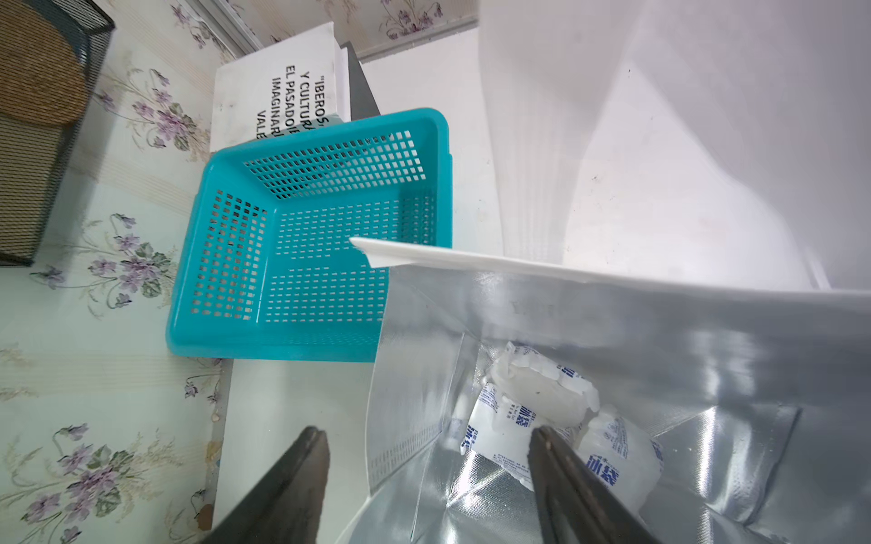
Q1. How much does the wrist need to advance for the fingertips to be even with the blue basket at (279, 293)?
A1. 33.7 cm.

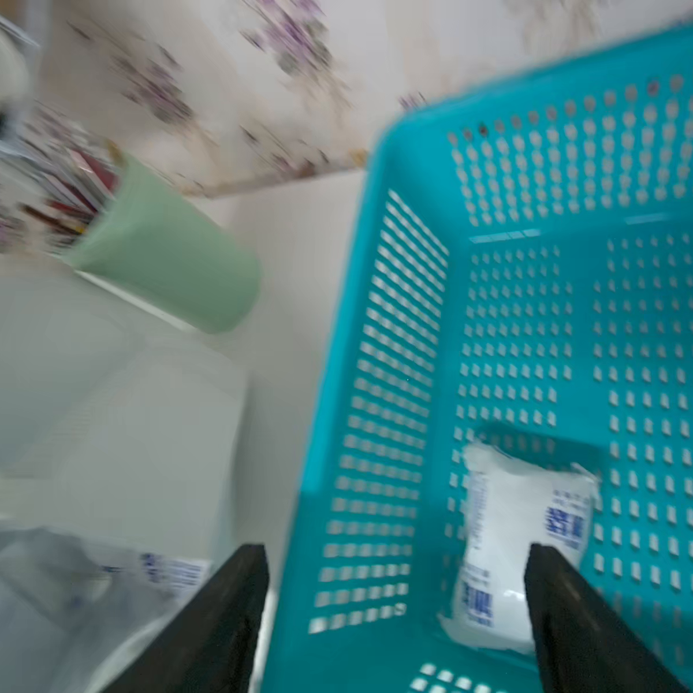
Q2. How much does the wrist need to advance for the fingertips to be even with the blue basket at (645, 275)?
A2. 19.4 cm.

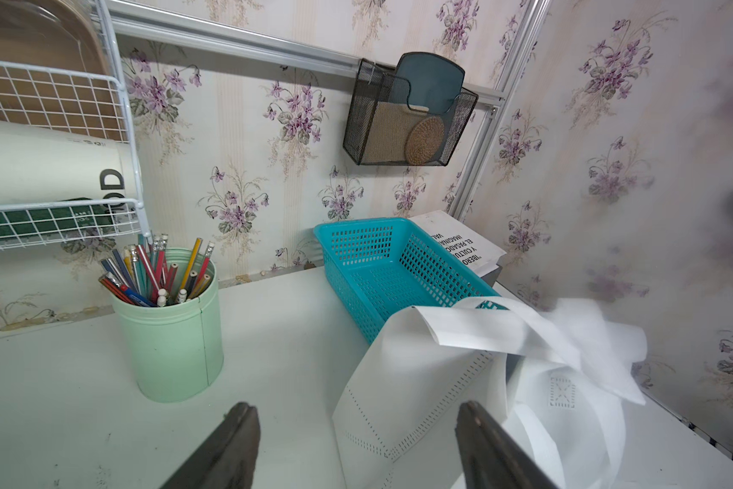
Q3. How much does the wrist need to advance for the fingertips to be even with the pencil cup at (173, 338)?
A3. 18.0 cm.

